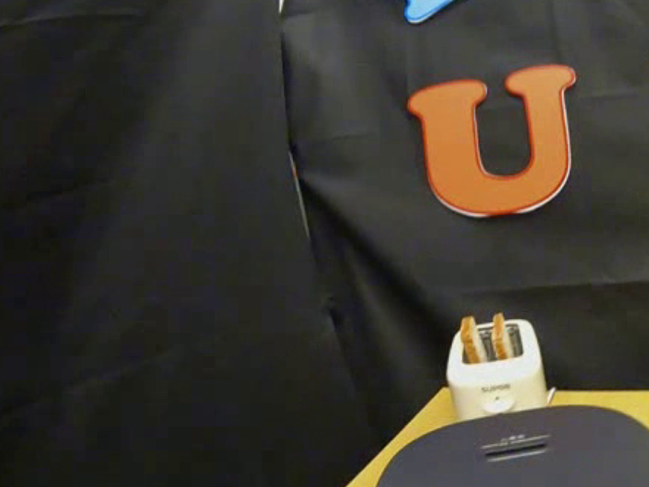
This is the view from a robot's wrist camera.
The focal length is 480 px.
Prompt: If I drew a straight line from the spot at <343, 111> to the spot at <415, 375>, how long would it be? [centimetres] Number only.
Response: 66.2

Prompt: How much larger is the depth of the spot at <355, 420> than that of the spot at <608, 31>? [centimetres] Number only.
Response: 33.8

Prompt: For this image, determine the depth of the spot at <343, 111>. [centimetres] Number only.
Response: 96.6

